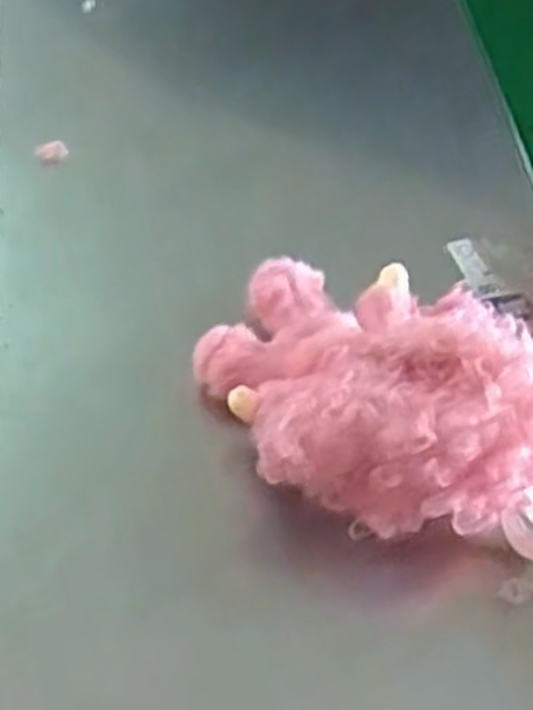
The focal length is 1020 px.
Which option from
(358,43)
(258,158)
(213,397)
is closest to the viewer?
(213,397)

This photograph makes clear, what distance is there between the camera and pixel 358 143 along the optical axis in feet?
1.53

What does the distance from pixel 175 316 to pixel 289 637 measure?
12.9 centimetres

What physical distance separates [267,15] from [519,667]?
1.072 feet

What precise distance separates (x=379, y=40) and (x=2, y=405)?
0.891 feet

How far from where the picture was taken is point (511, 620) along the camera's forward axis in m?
0.34

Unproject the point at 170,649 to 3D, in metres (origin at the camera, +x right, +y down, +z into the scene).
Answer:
(-0.030, 0.091, 0.321)

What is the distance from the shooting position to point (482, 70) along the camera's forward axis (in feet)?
1.65

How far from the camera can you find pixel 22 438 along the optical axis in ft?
1.16

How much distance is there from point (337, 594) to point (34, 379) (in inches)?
5.14

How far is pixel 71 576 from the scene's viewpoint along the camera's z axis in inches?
12.96

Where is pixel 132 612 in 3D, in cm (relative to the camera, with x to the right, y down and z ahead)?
(-4.3, 8.1, 32.7)

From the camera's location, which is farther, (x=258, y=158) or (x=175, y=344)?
(x=258, y=158)

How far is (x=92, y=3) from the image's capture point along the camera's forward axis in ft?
1.60

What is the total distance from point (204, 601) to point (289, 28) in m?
0.29

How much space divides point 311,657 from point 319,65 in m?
0.28

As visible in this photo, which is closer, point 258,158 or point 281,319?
point 281,319

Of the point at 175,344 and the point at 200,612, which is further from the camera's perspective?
the point at 175,344

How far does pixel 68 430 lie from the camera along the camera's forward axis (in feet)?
1.17

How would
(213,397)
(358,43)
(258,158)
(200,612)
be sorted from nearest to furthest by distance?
(200,612) → (213,397) → (258,158) → (358,43)

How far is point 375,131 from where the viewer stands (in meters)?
0.47

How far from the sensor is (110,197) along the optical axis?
42.8 centimetres

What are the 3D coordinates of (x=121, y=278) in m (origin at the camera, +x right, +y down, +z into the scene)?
(-0.058, -0.031, 0.406)
